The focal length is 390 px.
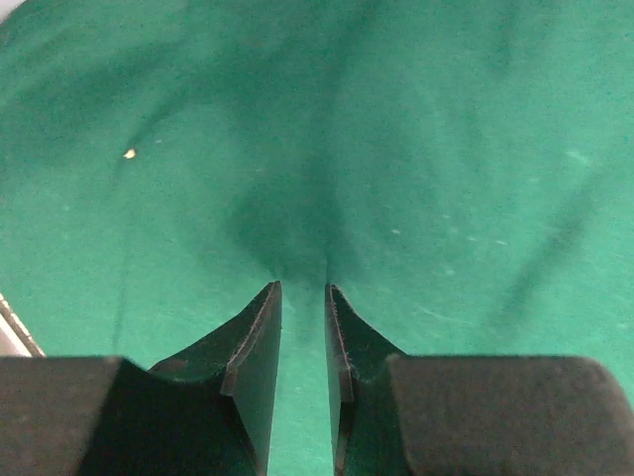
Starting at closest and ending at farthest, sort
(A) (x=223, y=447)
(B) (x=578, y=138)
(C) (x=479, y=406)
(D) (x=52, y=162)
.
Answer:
(C) (x=479, y=406) → (A) (x=223, y=447) → (B) (x=578, y=138) → (D) (x=52, y=162)

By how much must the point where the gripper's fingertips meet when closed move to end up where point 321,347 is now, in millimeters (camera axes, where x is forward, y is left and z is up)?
(23, -7, -28)

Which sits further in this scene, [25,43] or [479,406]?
[25,43]

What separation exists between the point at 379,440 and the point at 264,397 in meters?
0.073

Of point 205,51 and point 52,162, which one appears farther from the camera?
point 52,162

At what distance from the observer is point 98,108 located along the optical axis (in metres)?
0.142

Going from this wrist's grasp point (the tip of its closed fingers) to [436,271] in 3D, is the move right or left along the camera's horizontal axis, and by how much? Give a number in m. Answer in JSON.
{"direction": "right", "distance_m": 0.052}

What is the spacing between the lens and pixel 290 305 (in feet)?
0.543

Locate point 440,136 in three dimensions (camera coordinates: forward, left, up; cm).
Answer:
(13.3, -4.1, 3.7)

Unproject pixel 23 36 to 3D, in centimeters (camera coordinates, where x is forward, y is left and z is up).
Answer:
(13.8, 10.6, 7.4)

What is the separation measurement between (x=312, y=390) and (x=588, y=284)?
4.89 inches

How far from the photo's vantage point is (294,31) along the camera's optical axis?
0.414 ft

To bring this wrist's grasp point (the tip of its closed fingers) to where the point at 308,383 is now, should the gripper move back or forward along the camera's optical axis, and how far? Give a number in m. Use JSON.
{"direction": "forward", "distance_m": 0.031}

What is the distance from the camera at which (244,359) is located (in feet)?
0.263

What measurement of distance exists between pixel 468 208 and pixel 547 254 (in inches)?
1.41

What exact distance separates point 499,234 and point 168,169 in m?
0.128

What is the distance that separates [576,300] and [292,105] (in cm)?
13.2

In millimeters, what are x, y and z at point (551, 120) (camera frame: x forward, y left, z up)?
(128, -77, 41)

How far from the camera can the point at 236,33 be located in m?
0.128

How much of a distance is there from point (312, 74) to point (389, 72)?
0.026m

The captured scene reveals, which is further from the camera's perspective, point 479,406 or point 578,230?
point 578,230

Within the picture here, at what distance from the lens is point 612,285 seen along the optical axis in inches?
5.78

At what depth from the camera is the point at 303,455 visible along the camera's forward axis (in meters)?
0.199

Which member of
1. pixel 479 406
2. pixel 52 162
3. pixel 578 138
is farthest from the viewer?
pixel 52 162

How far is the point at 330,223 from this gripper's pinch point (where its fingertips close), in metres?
0.028

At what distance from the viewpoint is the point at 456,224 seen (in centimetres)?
14.5

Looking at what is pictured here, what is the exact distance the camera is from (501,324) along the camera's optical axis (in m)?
0.158
